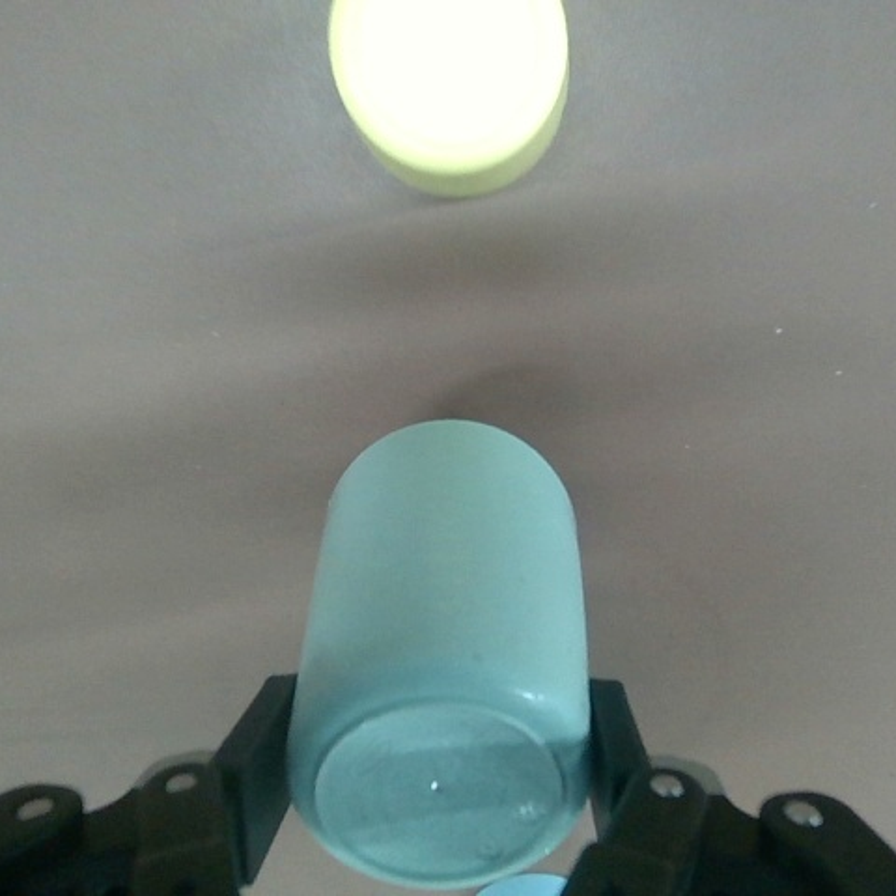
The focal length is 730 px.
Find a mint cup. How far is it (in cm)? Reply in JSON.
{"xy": [441, 719], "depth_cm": 12.6}
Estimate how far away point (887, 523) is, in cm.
31.6
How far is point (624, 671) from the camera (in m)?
0.341
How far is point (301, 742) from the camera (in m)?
0.130
